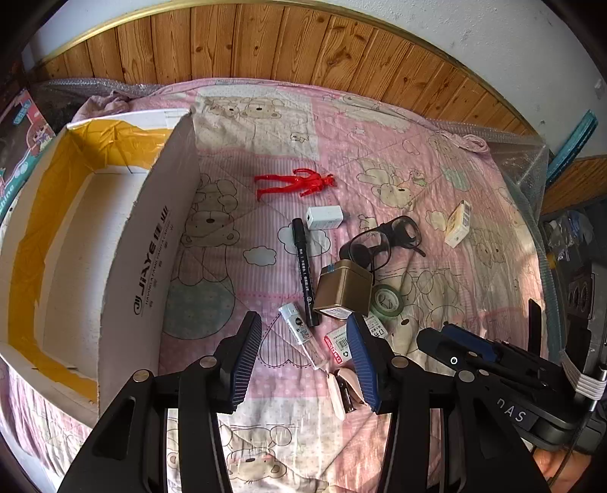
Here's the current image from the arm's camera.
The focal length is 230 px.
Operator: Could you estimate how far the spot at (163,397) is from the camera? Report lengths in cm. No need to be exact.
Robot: 6cm.
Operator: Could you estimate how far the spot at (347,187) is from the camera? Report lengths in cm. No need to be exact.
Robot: 35cm.
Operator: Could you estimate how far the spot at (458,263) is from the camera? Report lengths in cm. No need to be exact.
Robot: 35cm.
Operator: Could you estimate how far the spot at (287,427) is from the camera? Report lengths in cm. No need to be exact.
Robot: 21cm.
